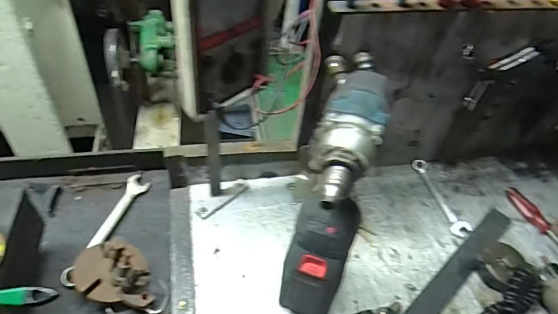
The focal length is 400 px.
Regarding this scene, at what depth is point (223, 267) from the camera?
61.4 cm

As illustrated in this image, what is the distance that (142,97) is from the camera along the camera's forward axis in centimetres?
102.1

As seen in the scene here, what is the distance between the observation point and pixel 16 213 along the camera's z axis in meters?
0.509

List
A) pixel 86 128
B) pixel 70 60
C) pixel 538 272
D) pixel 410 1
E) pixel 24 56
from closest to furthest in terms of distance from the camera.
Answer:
pixel 410 1, pixel 538 272, pixel 24 56, pixel 70 60, pixel 86 128

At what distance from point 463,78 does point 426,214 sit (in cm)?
24.3

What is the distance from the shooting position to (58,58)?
99.0 centimetres

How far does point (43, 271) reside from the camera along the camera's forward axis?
0.603 metres

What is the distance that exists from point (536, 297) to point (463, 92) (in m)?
0.334

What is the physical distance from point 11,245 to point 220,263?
28.2 centimetres

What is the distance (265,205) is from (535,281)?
429mm

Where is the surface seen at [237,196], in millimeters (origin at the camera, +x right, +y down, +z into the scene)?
(-75, 70, 708)

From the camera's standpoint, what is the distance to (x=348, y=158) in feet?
1.113

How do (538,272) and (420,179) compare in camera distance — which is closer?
(538,272)

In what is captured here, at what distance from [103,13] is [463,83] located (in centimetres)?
233.0

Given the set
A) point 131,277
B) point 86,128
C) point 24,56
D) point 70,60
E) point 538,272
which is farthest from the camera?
point 86,128

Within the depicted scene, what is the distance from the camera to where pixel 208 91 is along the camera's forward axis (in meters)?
0.468

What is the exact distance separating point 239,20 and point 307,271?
0.994 ft

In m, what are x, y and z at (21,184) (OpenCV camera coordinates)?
(-0.462, 0.049, 0.698)

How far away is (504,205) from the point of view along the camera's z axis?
74.9 cm

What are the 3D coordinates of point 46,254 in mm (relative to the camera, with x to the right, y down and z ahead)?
(-369, 155, 617)

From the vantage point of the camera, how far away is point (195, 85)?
17.61 inches
